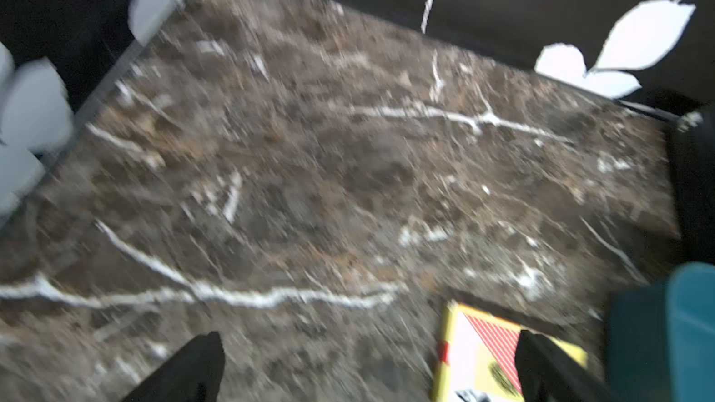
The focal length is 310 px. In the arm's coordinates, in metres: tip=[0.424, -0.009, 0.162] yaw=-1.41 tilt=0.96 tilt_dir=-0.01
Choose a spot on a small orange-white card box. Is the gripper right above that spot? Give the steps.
Small orange-white card box: pixel (475, 372)
Going straight down, the gripper lands at: (326, 344)
Offset right in the image ≈ 0.102 m
Offset up in the image ≈ -0.017 m
Image right, in the arm's axes = (cos(yaw), sin(yaw)) = (cos(-1.41), sin(-1.41)) = (0.160, -0.987)
Image up, in the arm's axes = (-sin(yaw), cos(yaw)) = (0.987, 0.160)
Move = offset right × image right + offset up × image up = 0.102 × (0.160, -0.987) + (-0.017) × (0.987, 0.160) = (0.000, -0.103) m
Target = tip + move = (0.424, -0.009) + (0.000, -0.103) = (0.424, -0.112) m
Distance to move = √(0.000² + (-0.103)²) = 0.103 m
Lined up (within 0.02 m)? 0.103 ≥ 0.02, so no
